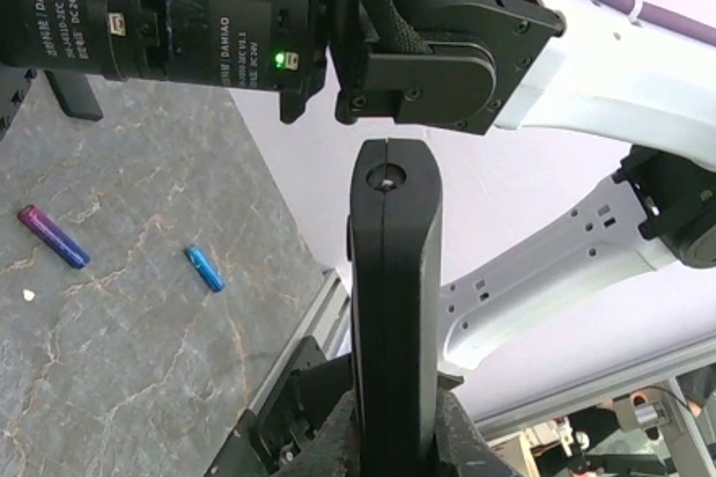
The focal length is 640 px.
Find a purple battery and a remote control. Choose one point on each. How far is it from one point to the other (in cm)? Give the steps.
Purple battery: at (49, 235), depth ~ 35.0 cm
Remote control: at (396, 303), depth ~ 9.2 cm
Gap across the image ~ 20.2 cm
Depth gap = 35.0 - 9.2 = 25.8 cm
Distance = sqrt(gap across the image**2 + depth gap**2) = sqrt(20.2**2 + 25.8**2) = 32.8 cm
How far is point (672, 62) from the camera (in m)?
0.293
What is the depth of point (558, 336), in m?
0.886
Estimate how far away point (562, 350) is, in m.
0.894
